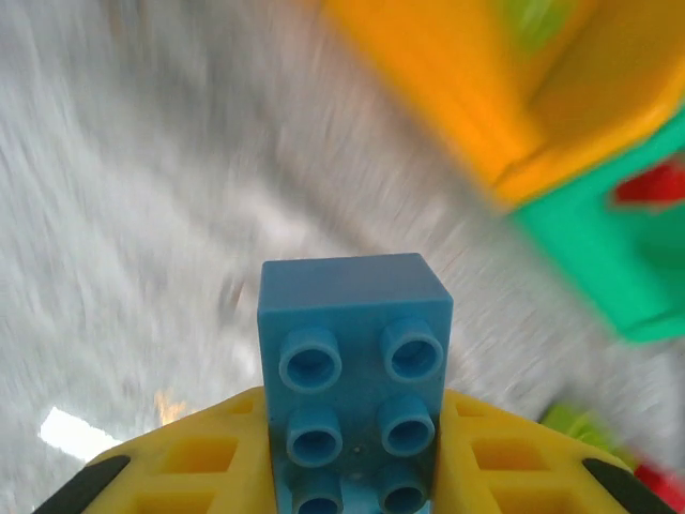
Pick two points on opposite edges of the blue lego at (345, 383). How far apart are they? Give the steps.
Actual size ~ 3.1 cm
Endpoints: (264, 383), (443, 383)
Size in the image = 443 - 264 = 179 px
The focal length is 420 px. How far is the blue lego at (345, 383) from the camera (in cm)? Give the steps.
Depth = focal length * actual size / size in the image = 420 * 3.1 / 179 = 7.3 cm
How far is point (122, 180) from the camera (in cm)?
16.4
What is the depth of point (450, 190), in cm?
21.6
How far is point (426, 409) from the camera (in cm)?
7.4
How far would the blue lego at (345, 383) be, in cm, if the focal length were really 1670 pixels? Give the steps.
Depth = focal length * actual size / size in the image = 1670 * 3.1 / 179 = 28.9 cm
